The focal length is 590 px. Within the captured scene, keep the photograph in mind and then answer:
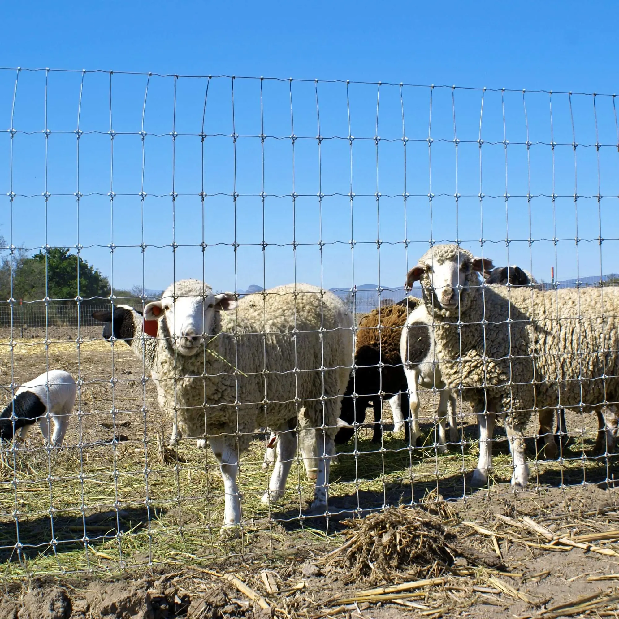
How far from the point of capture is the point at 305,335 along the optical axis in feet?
17.9

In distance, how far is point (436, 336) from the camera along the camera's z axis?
226 inches

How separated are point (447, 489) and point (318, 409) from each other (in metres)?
1.45

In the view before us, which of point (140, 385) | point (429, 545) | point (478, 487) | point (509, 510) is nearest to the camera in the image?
point (429, 545)

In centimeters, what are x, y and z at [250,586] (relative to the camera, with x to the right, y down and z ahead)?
(-36, 167, 357)

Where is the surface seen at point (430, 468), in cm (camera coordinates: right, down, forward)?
(128, 169, 628)

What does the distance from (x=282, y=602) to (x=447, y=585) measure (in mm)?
979

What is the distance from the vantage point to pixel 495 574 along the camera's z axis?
143 inches

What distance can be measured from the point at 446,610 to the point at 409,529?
23.8 inches

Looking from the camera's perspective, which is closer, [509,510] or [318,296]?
[509,510]

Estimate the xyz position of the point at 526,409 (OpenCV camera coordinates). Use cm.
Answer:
(194, 90, 529)

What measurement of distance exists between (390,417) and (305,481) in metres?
3.81

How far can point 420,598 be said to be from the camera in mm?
3367

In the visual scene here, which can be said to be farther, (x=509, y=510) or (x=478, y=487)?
(x=478, y=487)

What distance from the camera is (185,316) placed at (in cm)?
415

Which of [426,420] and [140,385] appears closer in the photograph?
[426,420]

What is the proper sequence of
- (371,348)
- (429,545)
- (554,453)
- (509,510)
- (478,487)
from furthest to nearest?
(371,348), (554,453), (478,487), (509,510), (429,545)

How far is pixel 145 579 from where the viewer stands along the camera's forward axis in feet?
11.2

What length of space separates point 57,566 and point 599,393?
4.78 meters

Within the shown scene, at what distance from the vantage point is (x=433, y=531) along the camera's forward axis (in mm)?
3869

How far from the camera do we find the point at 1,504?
17.4 feet

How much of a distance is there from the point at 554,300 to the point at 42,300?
4.52 meters

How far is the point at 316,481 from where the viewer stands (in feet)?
17.5
